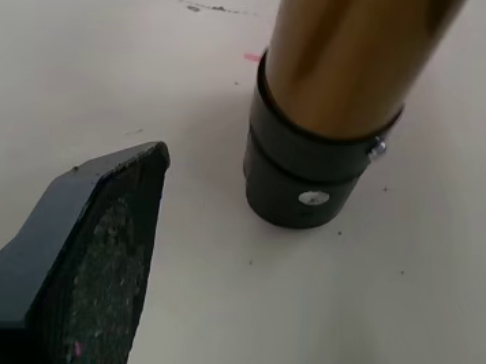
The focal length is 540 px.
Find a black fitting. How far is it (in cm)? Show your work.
Position in the image: (302, 173)
Edge pixels: (250, 131), (358, 179)
Span in pixels = √((358 − 250)² + (179 − 131)²) = 118 px
Real span ≈ 2.4 cm
Depth = focal length × real span ÷ span in pixels = 540 × 2.4 ÷ 118 = 11.0 cm
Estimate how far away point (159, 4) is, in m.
0.163
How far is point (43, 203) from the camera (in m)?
0.070
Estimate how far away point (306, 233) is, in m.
0.119
